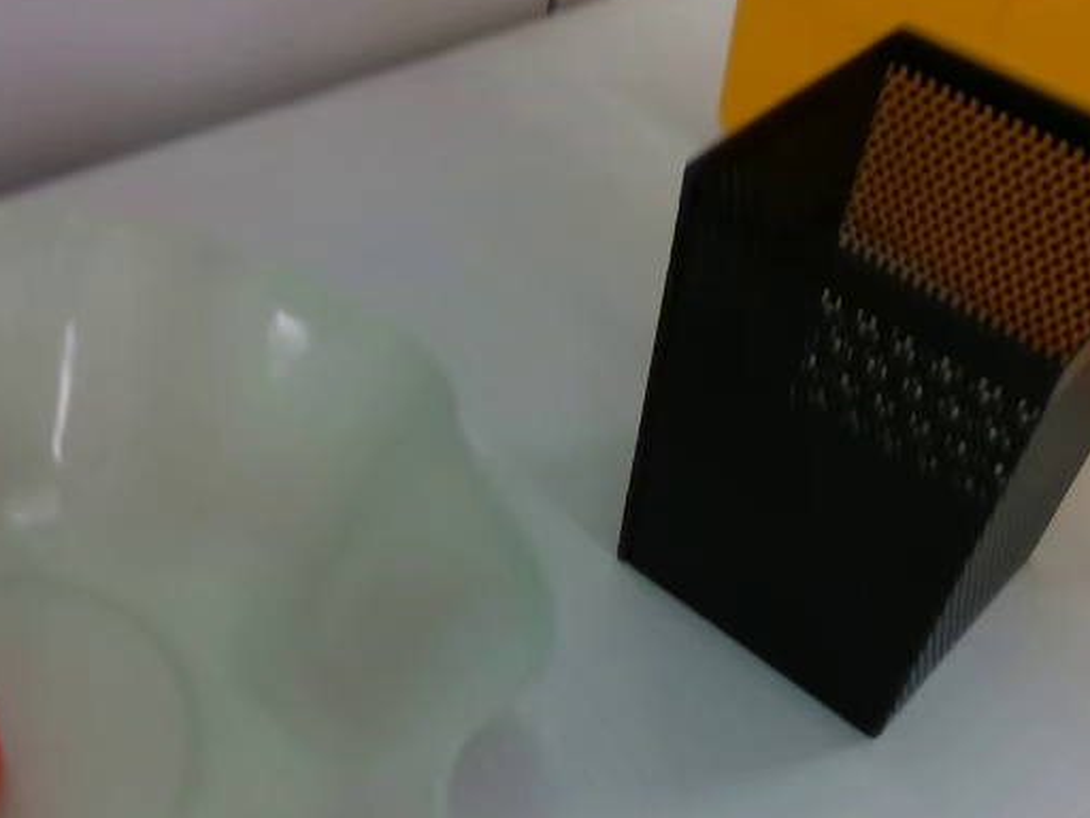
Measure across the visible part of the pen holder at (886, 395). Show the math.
Real size ≈ 12.5 cm
Edge pixels: (711, 622), (1018, 81)
Apparent size = √((1018 − 711)² + (622 − 81)²) = 622 px
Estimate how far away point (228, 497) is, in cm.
29.3
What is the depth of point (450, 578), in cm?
26.7
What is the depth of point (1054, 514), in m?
0.320
